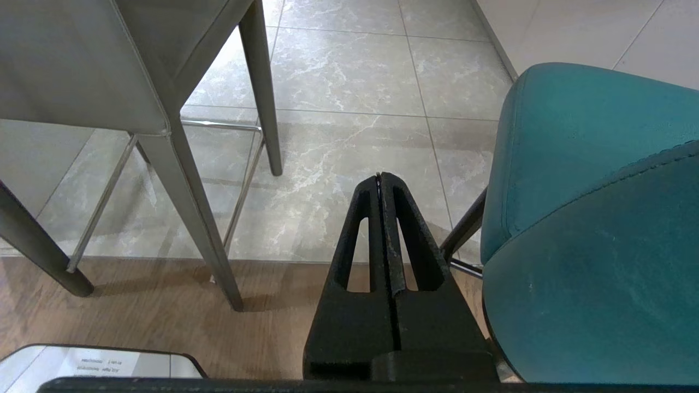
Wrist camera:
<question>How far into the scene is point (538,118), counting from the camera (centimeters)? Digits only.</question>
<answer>33.3</answer>
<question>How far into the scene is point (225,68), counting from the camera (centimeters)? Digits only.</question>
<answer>136.1</answer>
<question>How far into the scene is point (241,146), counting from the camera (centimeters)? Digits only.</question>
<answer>111.1</answer>
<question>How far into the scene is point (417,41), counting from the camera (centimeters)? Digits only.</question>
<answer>161.5</answer>
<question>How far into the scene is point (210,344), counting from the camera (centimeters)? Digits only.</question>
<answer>74.6</answer>
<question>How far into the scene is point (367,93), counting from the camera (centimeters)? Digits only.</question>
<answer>133.4</answer>
